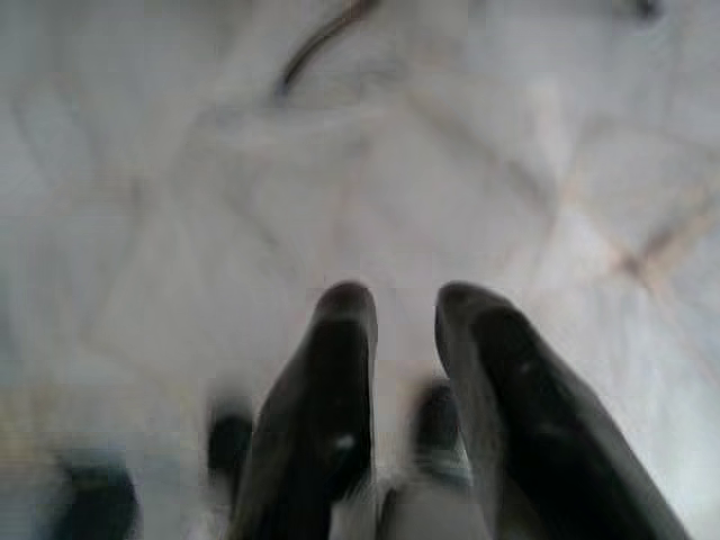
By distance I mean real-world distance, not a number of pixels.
What is the distance between the point at (x=464, y=259) and the point at (x=509, y=213), measured point to point? Reply in plain English. The straight-line distance between the point at (x=464, y=259) and the point at (x=509, y=213) is 10.3 centimetres.
How much distance separates the camera from the point at (x=464, y=259)? Reply in plain English. From where the picture was taken, the point at (x=464, y=259) is about 68.7 centimetres away.
Order the point at (x=108, y=321) and the point at (x=649, y=261) by distance to the camera: which is closest? Reply in plain English. Weighing the point at (x=108, y=321) against the point at (x=649, y=261) for camera distance, the nearer is the point at (x=649, y=261).
At what distance from the camera does the point at (x=57, y=203) appear? Reply in plain English. The point at (x=57, y=203) is at a depth of 85.0 centimetres.
The point at (x=613, y=119) to the point at (x=150, y=430), how far? Reply in plain English. In the real scene, the point at (x=613, y=119) and the point at (x=150, y=430) are separated by 90.6 centimetres, point to point.
